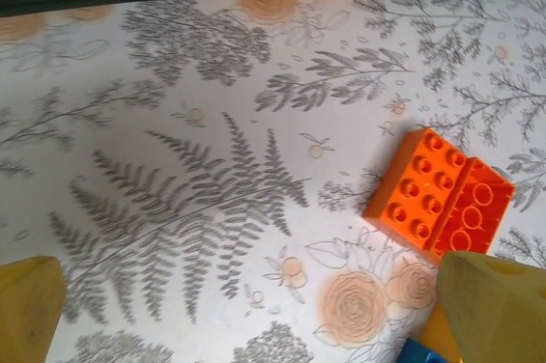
Prompt: How far does the camera sit from the blue lego near column 412, row 349?
Response: 20.7 cm

Prompt: In the real world, how wide is the red-orange lego near column 438, row 201?
Response: 6.8 cm

Prompt: In the actual world, the red-orange lego near column 438, row 201 is how far from the blue lego near column 412, row 349?
Response: 8.4 cm

